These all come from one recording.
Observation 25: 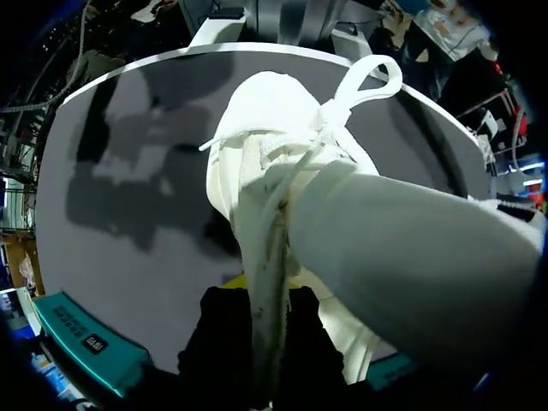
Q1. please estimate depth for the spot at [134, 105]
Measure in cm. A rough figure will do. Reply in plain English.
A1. The spot at [134, 105] sits 25 centimeters from the camera.

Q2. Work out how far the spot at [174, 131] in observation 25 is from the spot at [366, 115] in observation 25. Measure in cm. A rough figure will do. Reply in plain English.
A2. The distance of the spot at [174, 131] in observation 25 from the spot at [366, 115] in observation 25 is about 32 centimeters.

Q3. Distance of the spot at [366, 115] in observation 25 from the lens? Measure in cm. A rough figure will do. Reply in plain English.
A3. Relative to the camera, the spot at [366, 115] in observation 25 sits at a depth of 25 centimeters.

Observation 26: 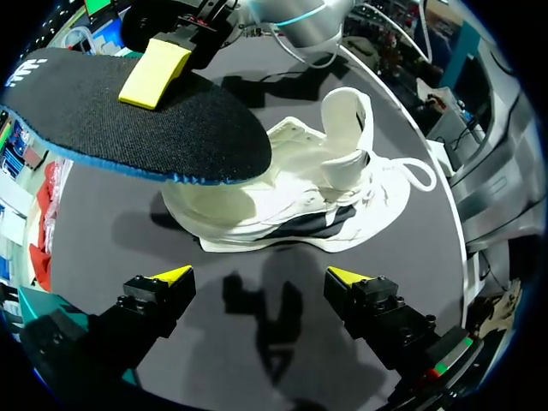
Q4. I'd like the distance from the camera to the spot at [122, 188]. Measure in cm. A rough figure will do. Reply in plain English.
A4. Relative to the camera, the spot at [122, 188] sits at a depth of 26 centimeters.

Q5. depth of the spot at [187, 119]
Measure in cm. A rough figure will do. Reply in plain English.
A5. By my estimate, the spot at [187, 119] is 8 centimeters from the camera.

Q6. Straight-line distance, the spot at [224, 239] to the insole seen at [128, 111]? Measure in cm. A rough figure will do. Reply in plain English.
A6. Measured in 3D, the distance from the spot at [224, 239] to the insole seen at [128, 111] is 13 centimeters.

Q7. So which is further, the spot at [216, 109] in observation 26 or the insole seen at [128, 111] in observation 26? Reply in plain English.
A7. Checking the spot at [216, 109] in observation 26 against the insole seen at [128, 111] in observation 26, the farther from the camera turns out to be the spot at [216, 109] in observation 26.

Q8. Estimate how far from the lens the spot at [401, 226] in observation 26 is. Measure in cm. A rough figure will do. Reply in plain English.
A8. The spot at [401, 226] in observation 26 is at a depth of 22 centimeters.

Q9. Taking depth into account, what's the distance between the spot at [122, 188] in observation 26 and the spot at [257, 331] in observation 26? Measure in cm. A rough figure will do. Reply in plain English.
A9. Taking depth into account, the spot at [122, 188] in observation 26 and the spot at [257, 331] in observation 26 are 32 centimeters apart.

